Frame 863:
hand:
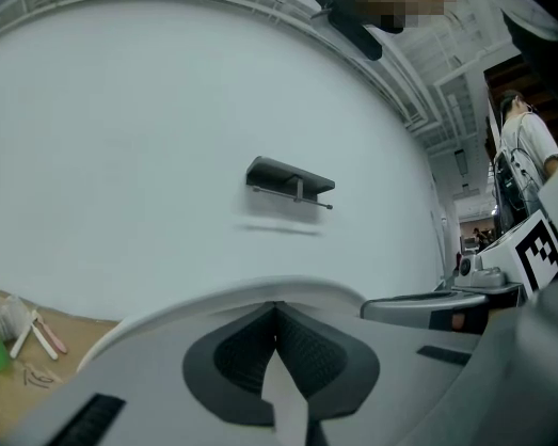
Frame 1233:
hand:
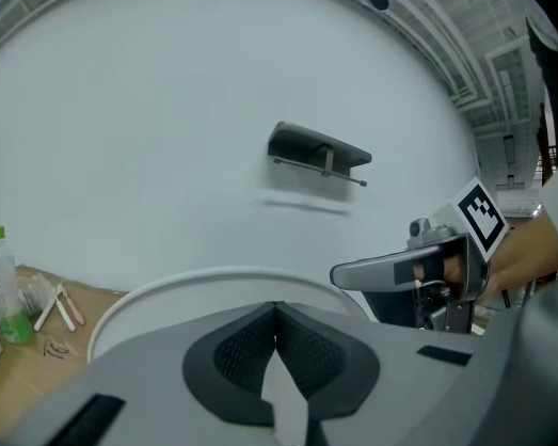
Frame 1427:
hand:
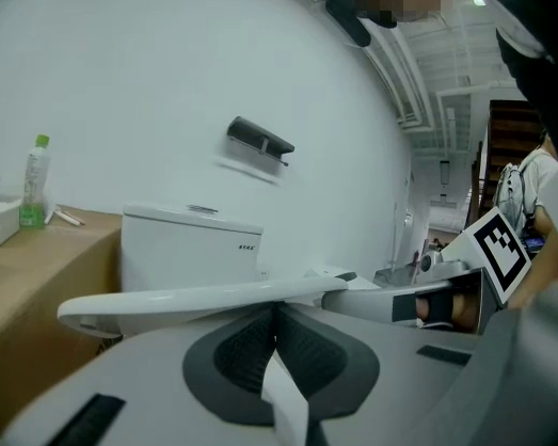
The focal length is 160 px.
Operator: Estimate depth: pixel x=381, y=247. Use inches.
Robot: 69.3 inches.
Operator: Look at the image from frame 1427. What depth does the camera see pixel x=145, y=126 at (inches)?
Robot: 16.0 inches.
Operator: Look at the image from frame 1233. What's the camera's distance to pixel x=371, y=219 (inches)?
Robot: 20.9 inches.
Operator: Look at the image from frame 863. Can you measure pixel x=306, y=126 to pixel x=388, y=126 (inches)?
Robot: 48.5 inches.
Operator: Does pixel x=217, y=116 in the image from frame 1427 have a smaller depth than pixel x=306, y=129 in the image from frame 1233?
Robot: No.
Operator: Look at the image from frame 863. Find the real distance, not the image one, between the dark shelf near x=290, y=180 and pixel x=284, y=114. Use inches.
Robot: 13.4 inches.
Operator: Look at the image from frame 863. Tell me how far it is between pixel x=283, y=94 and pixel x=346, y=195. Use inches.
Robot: 21.5 inches.
